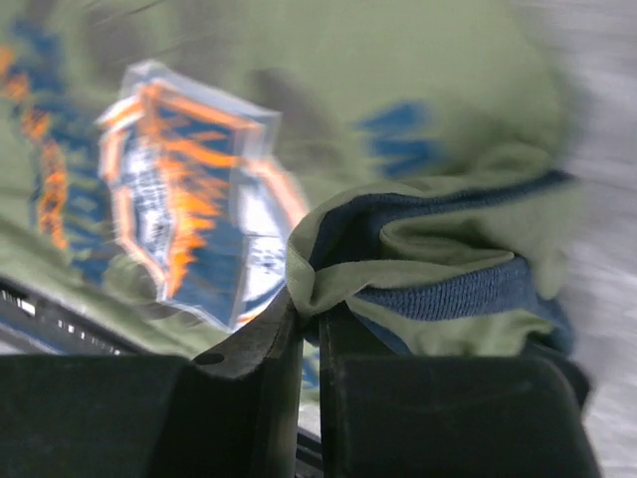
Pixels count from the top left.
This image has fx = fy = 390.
Need depth of the spot at pixel (559,40) from the camera. No need to be exact.
Answer:
13cm
how far is the spot at pixel (607,270) from the spot at pixel (468,176) in real life
No need to be exact.
Answer:
8cm
Tell me the depth offset from the spot at pixel (503,221) to the spot at pixel (77,155). No need to be exact.
Answer:
6cm
